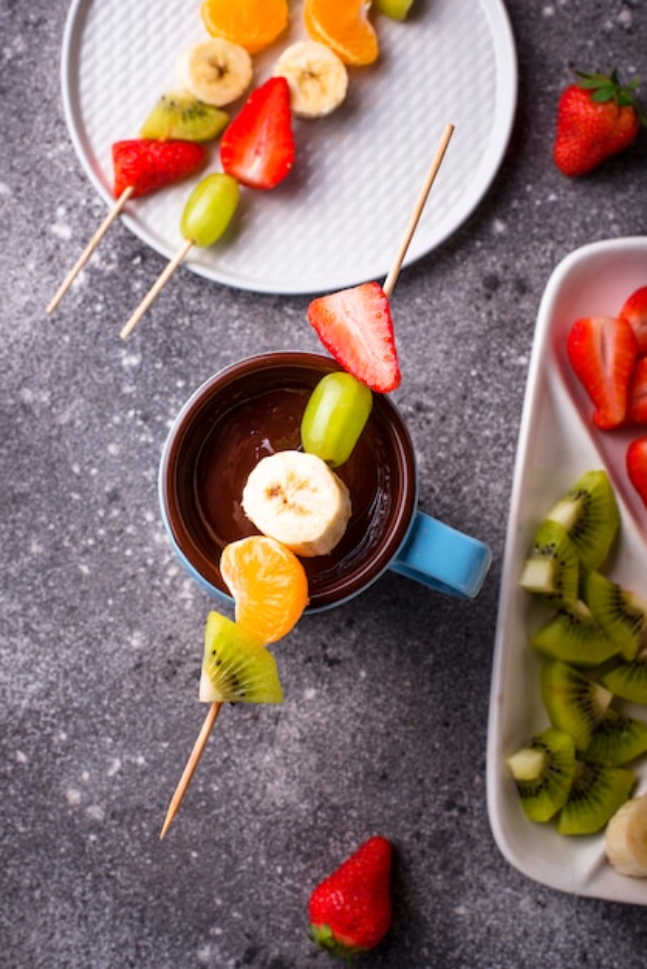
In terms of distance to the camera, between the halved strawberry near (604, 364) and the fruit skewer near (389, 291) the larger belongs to the halved strawberry.
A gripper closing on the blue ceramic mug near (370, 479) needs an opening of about 0.086 meters.
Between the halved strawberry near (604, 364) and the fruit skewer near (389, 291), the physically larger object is the fruit skewer.
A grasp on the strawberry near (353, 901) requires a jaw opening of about 0.029 meters.
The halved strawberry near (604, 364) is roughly 0.023 meters across.
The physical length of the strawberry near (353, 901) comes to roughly 0.047 meters.
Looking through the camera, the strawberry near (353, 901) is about 0.589 meters away.
